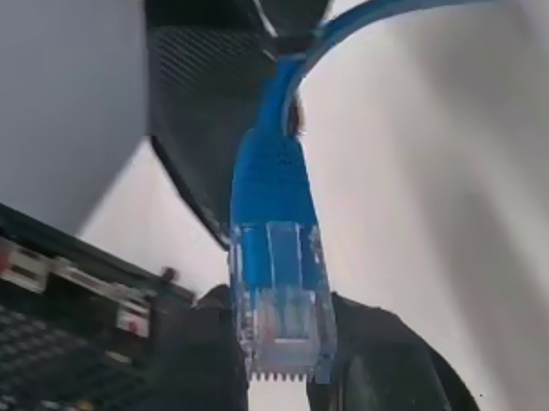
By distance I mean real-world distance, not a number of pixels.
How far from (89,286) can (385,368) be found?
0.980ft

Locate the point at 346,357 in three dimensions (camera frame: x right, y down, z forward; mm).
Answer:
(8, 17, 79)

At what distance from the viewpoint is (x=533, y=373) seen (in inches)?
7.09

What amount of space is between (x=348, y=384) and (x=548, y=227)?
0.464 feet

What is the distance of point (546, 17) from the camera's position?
24.1 cm

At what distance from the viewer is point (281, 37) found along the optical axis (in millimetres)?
95

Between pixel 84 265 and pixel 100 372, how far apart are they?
72 mm

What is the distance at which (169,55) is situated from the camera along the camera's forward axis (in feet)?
0.411

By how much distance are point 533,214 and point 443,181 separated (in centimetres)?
4.6

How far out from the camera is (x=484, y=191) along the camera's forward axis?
0.228 meters

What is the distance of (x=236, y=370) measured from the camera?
0.074 metres

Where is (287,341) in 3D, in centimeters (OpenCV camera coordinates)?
(0.1, 1.5, 8.0)

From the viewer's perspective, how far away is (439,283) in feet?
0.742

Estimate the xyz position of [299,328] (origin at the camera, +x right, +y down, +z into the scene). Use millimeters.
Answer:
(3, 14, 81)

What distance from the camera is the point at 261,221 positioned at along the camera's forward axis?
0.092m

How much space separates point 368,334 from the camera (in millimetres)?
83
